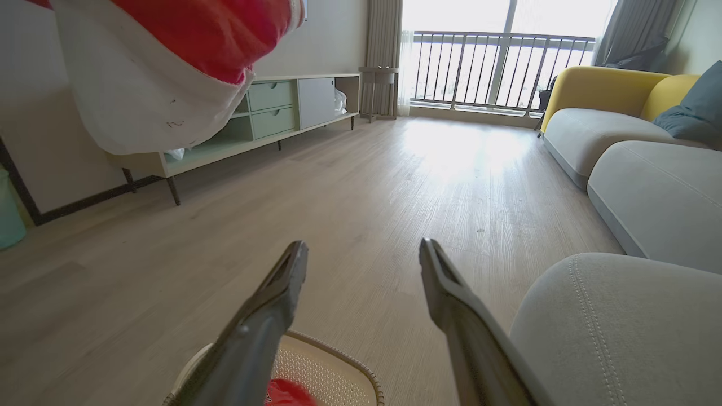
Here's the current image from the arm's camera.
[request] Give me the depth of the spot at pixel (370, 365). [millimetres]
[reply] 606 mm.
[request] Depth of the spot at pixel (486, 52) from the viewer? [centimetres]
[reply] 306.6 cm.
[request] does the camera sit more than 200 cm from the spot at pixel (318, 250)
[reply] No.
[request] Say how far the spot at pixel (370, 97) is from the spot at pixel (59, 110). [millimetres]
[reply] 2477 mm.
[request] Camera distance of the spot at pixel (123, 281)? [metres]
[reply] 0.818 m.
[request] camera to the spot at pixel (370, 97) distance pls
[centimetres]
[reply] 301.5 cm.
